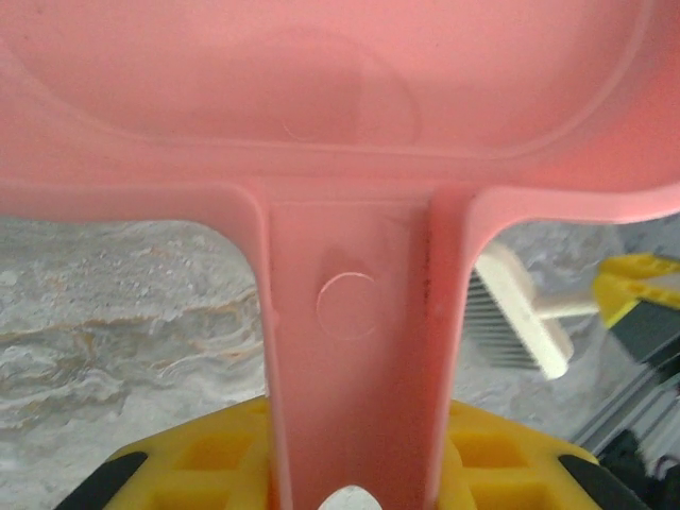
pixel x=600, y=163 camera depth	7.1 cm
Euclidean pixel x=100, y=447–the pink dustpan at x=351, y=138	30.4 cm
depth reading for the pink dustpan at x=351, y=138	8.2 cm
